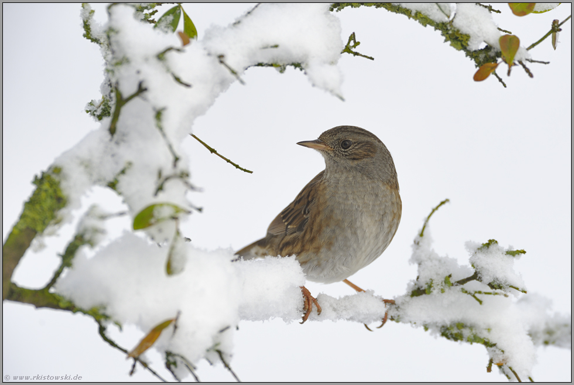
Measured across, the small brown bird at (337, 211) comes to 2 inches.
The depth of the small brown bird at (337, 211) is 10 inches.
